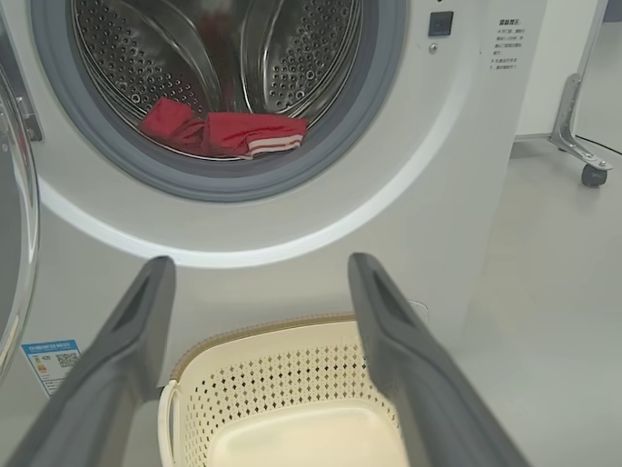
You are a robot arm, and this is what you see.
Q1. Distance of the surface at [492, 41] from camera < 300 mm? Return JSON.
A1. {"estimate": false}

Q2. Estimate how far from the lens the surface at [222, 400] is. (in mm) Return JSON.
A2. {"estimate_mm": 535}

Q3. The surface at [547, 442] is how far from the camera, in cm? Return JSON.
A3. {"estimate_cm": 63}

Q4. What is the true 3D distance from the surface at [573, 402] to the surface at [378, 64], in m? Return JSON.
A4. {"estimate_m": 0.58}

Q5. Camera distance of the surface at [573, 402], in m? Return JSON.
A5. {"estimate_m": 0.68}

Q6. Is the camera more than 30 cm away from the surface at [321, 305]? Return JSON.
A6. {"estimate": true}

